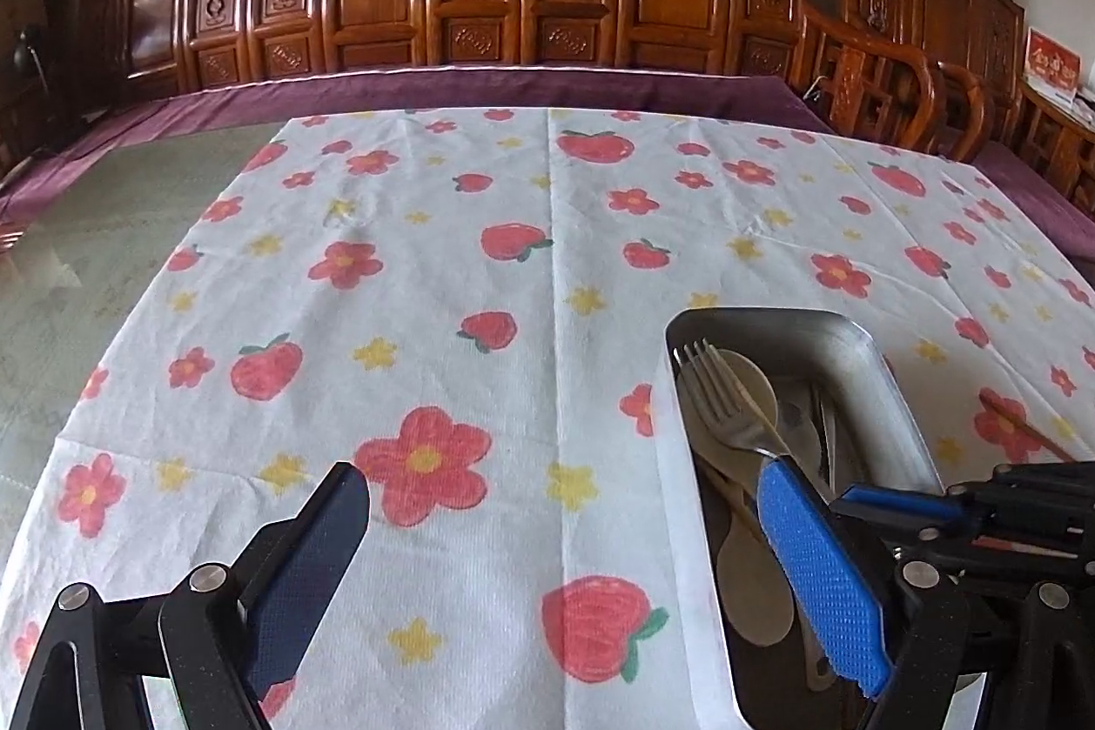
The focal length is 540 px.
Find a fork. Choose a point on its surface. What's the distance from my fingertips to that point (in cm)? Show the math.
Where the fingertips would meet: at (564, 460), depth ~ 13.1 cm
Fork: at (722, 402), depth ~ 25.0 cm
Ahead = object depth - fingertip depth = 25.0 - 13.1 = 11.9 cm
Right of the fingertips ~ 7.7 cm
Down from the fingertips ~ 0.5 cm
Total distance = sqrt(ahead**2 + right**2 + down**2) = sqrt(11.9**2 + 7.7**2 + 0.5**2) = 14.2 cm
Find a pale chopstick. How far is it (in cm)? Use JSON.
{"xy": [989, 402], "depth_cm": 29.5}
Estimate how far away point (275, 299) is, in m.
0.338
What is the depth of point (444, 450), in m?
0.262
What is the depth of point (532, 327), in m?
0.332
